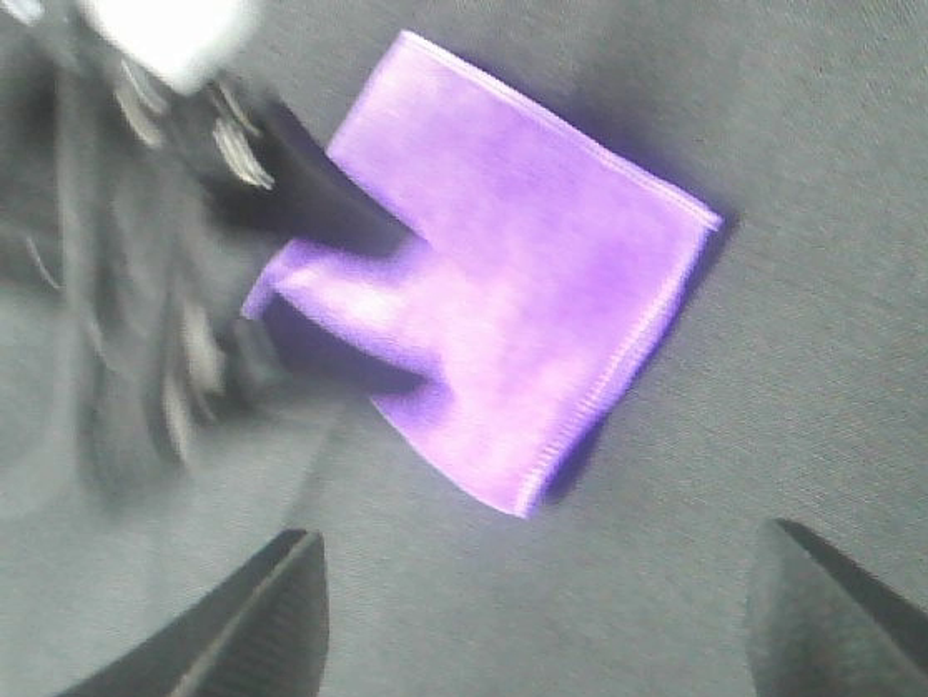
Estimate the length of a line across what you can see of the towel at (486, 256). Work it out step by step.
Physical span ≈ 15.6 cm
Edges: (388, 419), (566, 124)
Span in the image = √((566 − 388)² + (419 − 124)²) = 345 px
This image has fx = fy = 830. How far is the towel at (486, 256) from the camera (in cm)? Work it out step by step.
Distance from the camera = focal length × physical span ÷ span in the image = 830 × 15.6 ÷ 345 = 37.5 cm
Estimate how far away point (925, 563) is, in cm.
31.6
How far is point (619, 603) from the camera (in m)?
0.353
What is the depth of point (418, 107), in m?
0.389
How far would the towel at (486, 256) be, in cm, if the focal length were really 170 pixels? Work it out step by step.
Distance from the camera = focal length × physical span ÷ span in the image = 170 × 15.6 ÷ 345 = 7.7 cm
